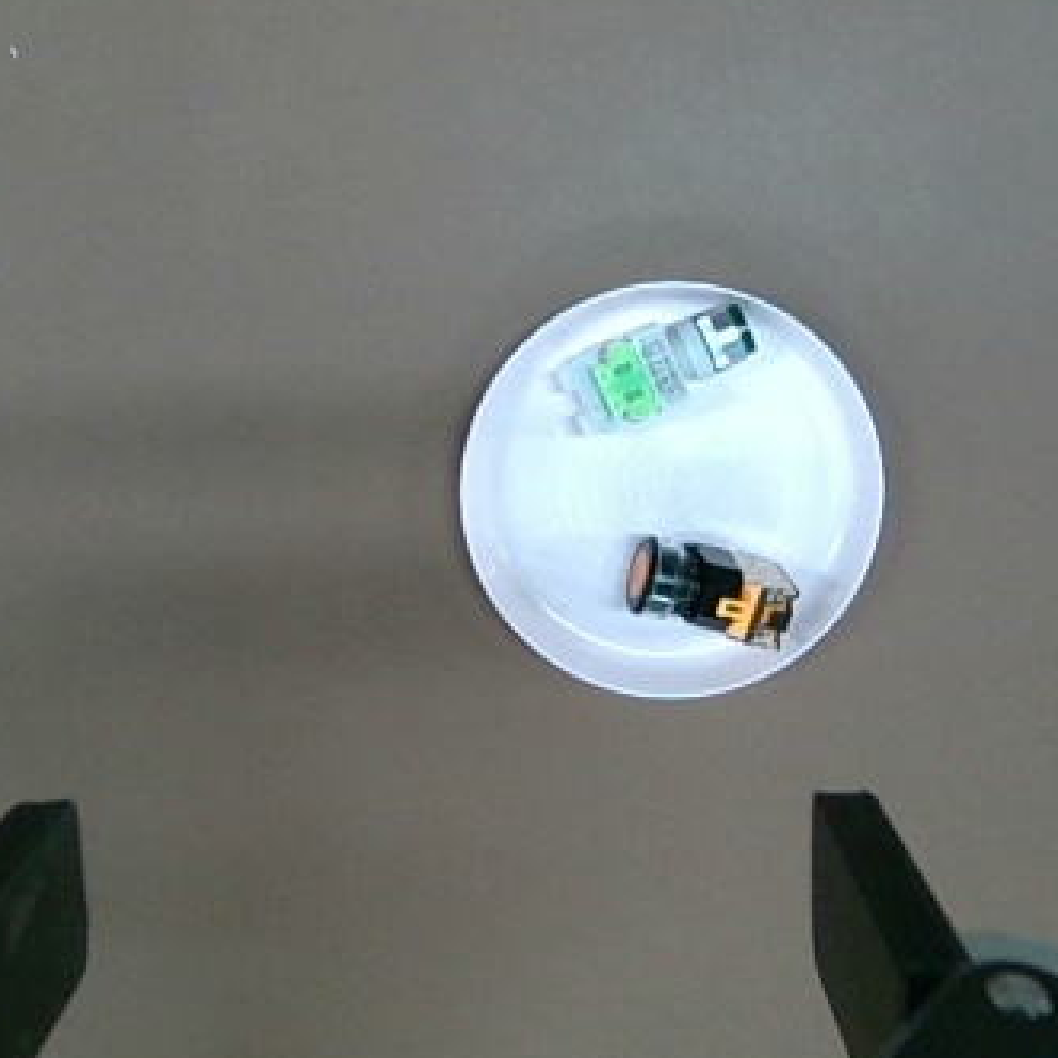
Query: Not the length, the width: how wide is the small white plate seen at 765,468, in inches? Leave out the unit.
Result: 7.2
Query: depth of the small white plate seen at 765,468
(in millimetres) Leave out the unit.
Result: 552
